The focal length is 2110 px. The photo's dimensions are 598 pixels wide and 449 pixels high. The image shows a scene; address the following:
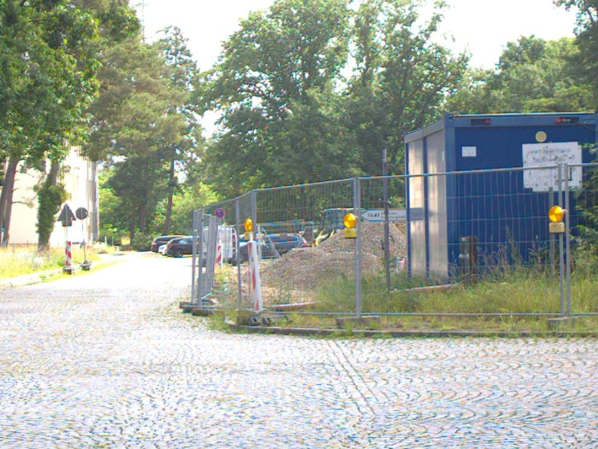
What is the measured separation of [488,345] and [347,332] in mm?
3806

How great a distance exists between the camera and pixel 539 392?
19.1m

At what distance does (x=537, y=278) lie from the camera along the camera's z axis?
29.4m

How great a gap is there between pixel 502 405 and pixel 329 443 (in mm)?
3477

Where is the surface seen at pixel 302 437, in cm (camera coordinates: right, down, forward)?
(3, 154, 1540)

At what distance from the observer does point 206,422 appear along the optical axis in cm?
1645

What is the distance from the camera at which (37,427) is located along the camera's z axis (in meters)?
15.9

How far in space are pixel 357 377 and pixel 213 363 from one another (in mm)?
2771

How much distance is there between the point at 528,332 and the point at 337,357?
305 cm

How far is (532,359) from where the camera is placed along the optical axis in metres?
22.6

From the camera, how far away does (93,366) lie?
22553 mm

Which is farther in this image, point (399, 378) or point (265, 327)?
point (265, 327)

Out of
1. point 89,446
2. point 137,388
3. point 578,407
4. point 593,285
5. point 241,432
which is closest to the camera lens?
point 89,446

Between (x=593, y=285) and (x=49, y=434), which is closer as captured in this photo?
(x=49, y=434)

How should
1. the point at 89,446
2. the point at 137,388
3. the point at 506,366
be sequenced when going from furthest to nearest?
1. the point at 506,366
2. the point at 137,388
3. the point at 89,446

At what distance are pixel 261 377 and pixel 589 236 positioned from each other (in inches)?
265

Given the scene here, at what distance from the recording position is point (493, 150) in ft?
106

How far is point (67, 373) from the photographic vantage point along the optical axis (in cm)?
2169

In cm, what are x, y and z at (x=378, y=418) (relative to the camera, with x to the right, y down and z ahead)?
(63, 154, 1682)

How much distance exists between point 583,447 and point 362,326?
1317cm

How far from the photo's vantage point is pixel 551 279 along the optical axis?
29.6 m

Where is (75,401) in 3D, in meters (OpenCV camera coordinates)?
(-1.95, 1.53, 18.26)
